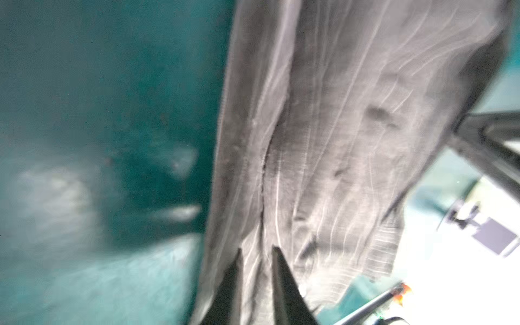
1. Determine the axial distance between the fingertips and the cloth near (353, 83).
3.2 cm
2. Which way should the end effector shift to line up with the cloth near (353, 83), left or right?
Right
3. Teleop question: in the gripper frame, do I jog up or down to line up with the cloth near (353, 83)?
Up
